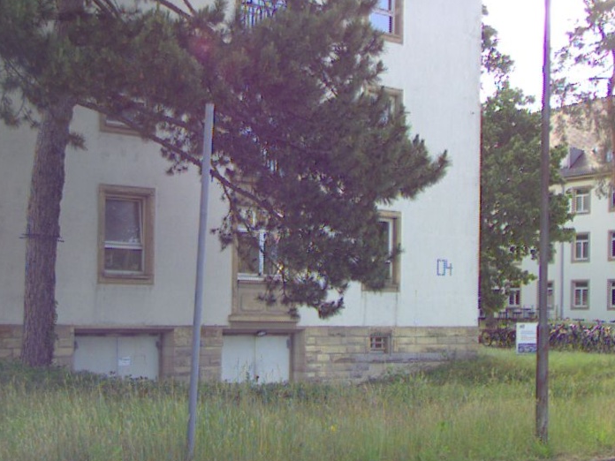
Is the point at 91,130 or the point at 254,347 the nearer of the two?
the point at 91,130

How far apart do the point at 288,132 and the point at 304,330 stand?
1168cm

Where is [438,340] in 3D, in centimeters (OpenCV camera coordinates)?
(385, 324, 2743)

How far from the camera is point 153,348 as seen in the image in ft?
70.1

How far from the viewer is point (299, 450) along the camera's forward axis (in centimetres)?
748

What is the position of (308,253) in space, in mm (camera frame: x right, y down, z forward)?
(-12, 382, 14571)

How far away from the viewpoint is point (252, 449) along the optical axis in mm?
7260

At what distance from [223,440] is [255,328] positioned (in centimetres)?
1609

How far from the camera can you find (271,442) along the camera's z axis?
7439mm

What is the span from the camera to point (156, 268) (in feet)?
69.2

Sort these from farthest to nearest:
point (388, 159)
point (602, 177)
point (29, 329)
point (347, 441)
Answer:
1. point (602, 177)
2. point (29, 329)
3. point (388, 159)
4. point (347, 441)

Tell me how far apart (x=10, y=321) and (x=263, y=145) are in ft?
24.7

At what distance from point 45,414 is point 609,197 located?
5427cm

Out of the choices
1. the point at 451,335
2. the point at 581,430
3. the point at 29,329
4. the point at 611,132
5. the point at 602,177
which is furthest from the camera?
the point at 602,177

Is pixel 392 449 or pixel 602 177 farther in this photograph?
pixel 602 177

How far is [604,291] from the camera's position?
231ft

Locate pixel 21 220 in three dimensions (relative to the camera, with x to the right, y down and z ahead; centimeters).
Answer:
(-510, -20, 1505)

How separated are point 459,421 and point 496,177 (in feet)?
106

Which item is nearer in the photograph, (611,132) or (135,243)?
(135,243)

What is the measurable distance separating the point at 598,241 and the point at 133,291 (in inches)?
2221

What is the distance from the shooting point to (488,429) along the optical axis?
353 inches

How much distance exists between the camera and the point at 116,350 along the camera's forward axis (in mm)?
20674

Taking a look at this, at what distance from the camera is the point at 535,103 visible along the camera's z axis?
9.30m
